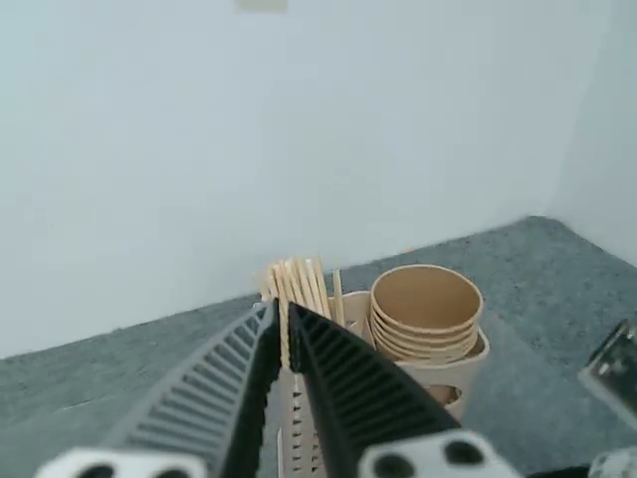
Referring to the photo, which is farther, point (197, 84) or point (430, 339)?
point (197, 84)

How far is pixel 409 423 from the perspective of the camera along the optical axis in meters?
0.083

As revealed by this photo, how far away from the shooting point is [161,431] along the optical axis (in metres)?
0.081

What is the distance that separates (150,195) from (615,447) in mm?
516

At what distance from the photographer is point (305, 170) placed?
53.6 cm

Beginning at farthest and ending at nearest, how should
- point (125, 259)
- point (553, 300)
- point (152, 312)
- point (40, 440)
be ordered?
point (553, 300) > point (152, 312) > point (125, 259) > point (40, 440)

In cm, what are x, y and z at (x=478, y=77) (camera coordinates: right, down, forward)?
(20.8, -21.0, 58.1)

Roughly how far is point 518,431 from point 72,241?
0.477m

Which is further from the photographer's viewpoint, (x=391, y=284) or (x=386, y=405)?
(x=391, y=284)

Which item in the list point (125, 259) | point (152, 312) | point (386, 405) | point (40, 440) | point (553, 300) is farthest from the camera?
point (553, 300)

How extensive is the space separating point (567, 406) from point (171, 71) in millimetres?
508

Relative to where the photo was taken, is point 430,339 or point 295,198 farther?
point 295,198

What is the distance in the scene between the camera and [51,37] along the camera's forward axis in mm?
361

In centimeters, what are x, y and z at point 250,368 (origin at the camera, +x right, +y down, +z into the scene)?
(-1.5, 2.8, 9.9)

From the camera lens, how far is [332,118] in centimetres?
51.6

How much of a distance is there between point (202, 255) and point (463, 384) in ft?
1.092

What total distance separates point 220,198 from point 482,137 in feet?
1.258

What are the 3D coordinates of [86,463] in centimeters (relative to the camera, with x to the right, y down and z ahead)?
(-3.7, 3.5, 7.1)

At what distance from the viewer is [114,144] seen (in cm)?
42.6

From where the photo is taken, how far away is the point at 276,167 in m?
0.517

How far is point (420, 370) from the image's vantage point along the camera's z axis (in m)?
0.297

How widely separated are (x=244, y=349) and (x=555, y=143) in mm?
755

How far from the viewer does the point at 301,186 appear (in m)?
0.546
